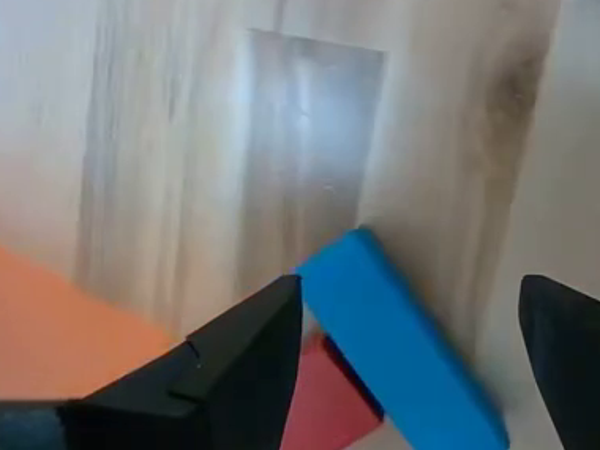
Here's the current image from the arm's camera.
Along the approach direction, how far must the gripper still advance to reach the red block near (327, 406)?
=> It's 2.2 centimeters.
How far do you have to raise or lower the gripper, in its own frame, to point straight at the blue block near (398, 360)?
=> The gripper should go 3.0 centimeters down.
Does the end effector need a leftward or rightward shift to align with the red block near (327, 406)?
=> Left, judging by the image.
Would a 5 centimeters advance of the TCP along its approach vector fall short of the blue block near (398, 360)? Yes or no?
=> no
